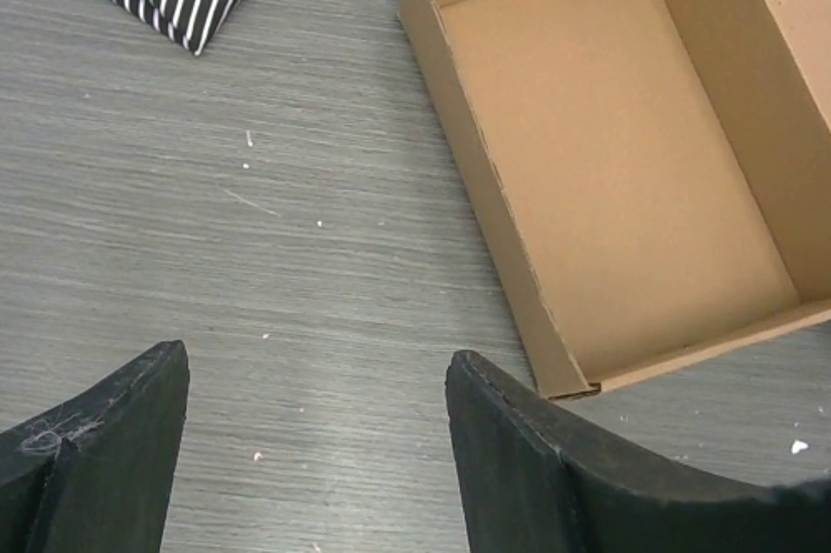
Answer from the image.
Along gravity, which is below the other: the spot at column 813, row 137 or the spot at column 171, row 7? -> The spot at column 171, row 7
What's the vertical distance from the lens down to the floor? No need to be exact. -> 37 centimetres
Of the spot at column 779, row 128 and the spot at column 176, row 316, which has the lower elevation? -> The spot at column 176, row 316
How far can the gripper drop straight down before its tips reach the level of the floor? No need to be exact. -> 22 centimetres
